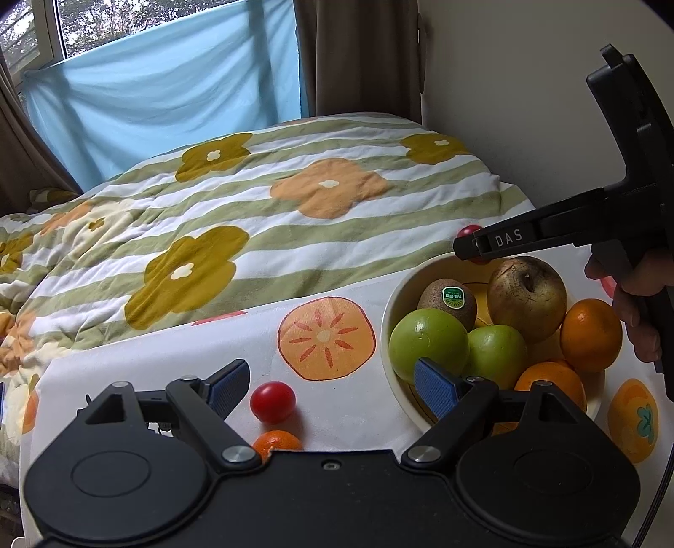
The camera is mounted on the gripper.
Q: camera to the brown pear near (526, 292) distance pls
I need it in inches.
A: approximately 8.1 in
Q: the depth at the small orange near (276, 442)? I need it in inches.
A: approximately 7.2 in
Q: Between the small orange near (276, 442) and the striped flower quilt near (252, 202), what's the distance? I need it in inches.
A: approximately 25.5 in
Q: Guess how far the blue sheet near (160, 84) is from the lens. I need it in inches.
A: approximately 38.9 in
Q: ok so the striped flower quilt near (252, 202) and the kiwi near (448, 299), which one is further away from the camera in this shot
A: the striped flower quilt
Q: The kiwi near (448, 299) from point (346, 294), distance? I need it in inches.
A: approximately 4.0 in
